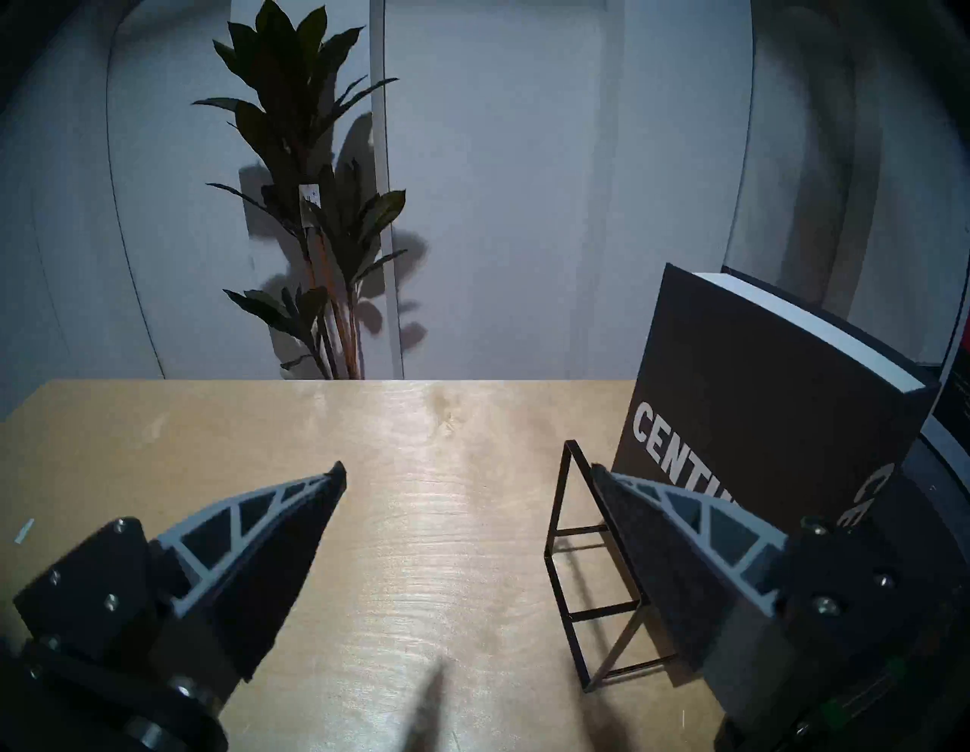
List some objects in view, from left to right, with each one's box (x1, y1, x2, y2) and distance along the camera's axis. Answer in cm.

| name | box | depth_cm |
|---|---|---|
| green potted plant | [193, 0, 405, 378] | 79.3 |
| black book | [612, 264, 939, 534] | 15.3 |

